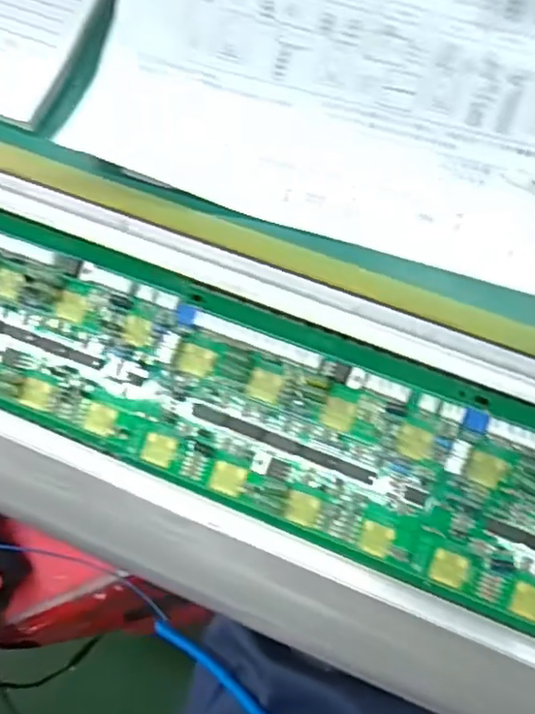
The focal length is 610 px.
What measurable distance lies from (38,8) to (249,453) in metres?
0.273

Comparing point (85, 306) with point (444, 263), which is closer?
point (444, 263)

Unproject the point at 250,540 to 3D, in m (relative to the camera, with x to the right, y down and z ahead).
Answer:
(-0.008, 0.091, 0.292)

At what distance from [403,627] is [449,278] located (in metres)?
0.168

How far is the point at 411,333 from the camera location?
0.296 metres

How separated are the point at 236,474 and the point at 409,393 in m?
0.094

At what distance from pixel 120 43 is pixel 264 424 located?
211 mm

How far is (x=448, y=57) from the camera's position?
323 mm

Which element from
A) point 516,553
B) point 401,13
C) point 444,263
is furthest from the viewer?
point 401,13

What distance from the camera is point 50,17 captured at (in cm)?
38.1

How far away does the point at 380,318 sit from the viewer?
298 millimetres

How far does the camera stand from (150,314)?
0.336 meters

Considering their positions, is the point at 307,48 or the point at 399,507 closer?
the point at 399,507

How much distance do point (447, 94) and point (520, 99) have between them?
0.117 ft

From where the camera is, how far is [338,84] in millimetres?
332

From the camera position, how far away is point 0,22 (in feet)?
1.272

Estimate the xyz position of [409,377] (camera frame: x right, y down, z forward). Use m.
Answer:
(0.070, 0.012, 0.295)

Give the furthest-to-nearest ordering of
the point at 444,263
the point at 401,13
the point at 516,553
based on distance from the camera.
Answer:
1. the point at 401,13
2. the point at 444,263
3. the point at 516,553

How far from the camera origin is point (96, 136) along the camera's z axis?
0.339m

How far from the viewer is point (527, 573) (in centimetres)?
26.0

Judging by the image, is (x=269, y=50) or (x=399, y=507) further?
(x=269, y=50)

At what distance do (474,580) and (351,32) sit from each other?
0.278 meters

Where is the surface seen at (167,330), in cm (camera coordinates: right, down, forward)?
(-5.0, -1.0, 33.2)
